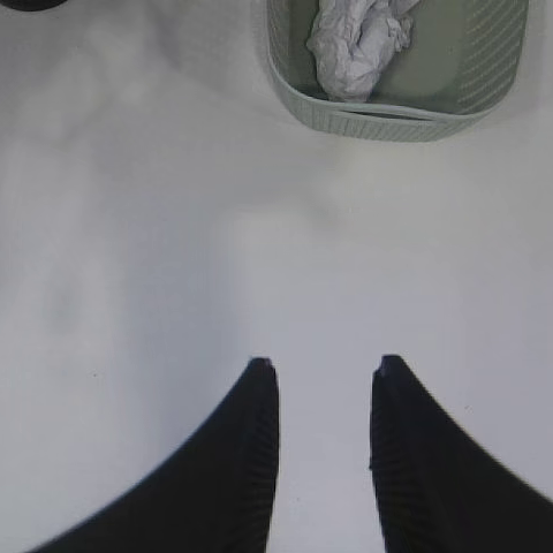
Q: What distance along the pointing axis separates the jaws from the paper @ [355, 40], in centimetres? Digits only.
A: 30.2
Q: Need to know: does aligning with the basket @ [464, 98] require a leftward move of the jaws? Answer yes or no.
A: no
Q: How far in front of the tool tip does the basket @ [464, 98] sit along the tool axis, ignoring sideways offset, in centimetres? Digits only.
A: 30.5
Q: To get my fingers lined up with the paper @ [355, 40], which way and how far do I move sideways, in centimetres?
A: right: 2.7
